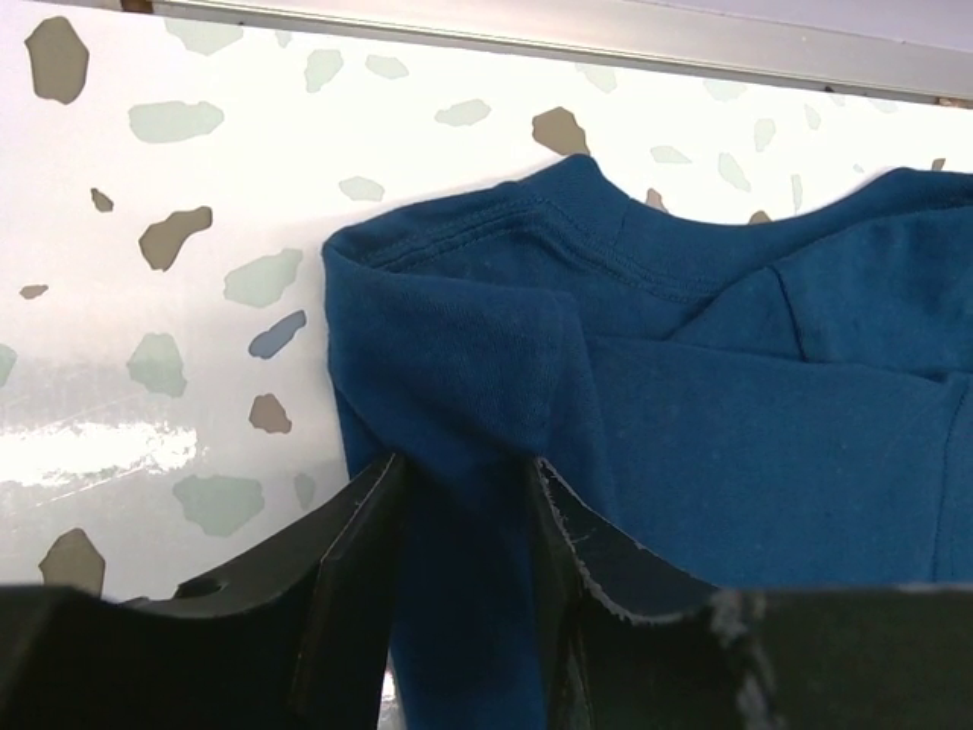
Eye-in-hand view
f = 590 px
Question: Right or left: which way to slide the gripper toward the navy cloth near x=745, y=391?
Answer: right

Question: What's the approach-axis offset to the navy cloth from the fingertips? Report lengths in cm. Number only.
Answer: 3.7

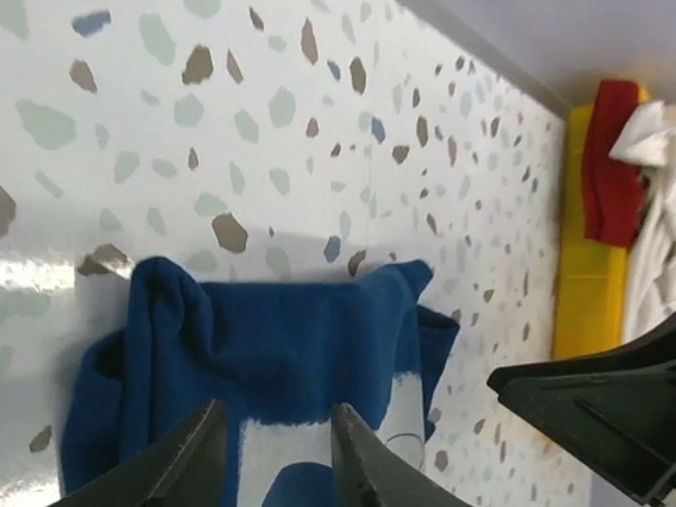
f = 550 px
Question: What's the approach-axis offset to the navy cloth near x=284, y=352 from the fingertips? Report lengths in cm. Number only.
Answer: 5.2

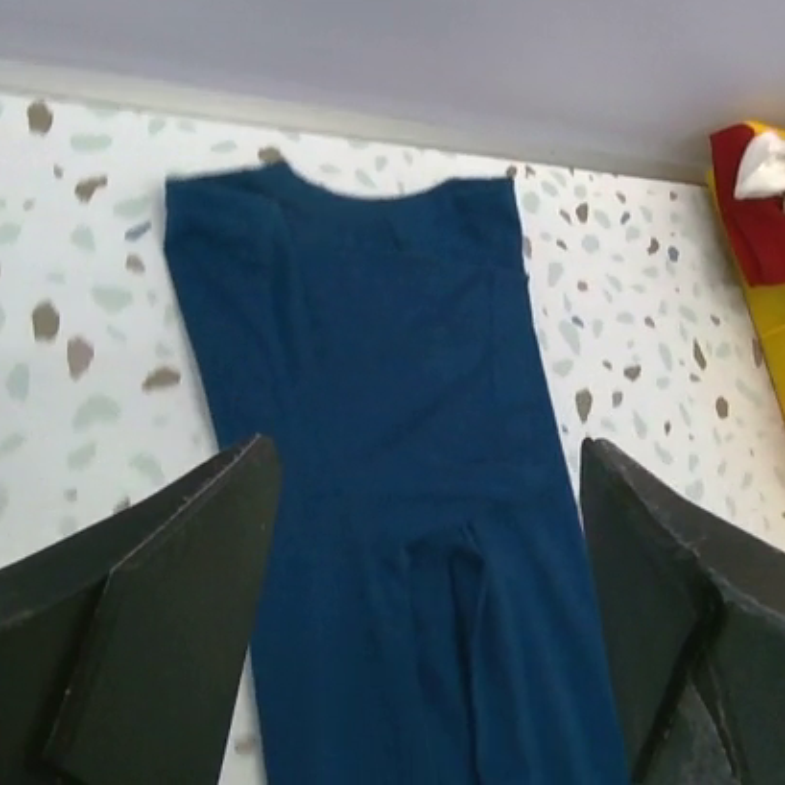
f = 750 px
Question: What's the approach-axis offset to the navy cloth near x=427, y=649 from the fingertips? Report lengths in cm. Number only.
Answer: 5.4

